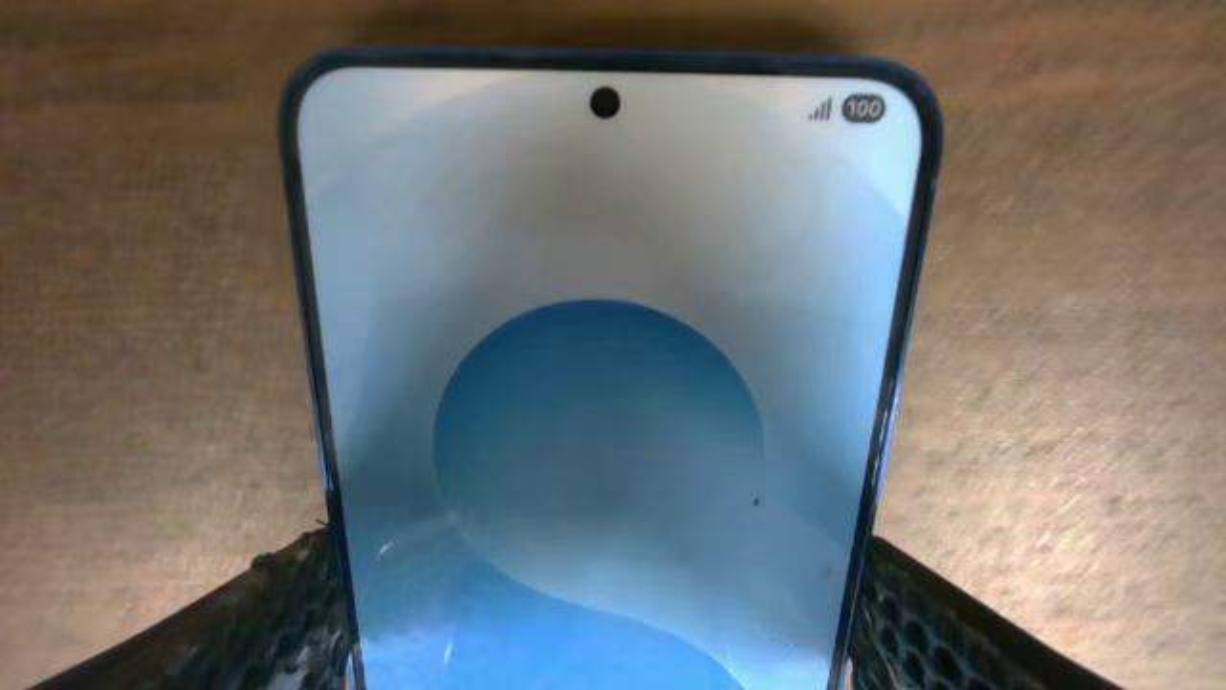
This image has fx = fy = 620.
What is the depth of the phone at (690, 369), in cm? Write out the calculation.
True size ≈ 7.4 cm
Opposite edges: (311, 369), (899, 369)
Size in pixels = 899 - 311 = 588 px
Distance from the camera = focal length × true size / size in pixels = 620 × 7.4 / 588 = 7.8 cm
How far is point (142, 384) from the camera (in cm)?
9.3
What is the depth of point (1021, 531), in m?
0.096
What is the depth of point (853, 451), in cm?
8.1
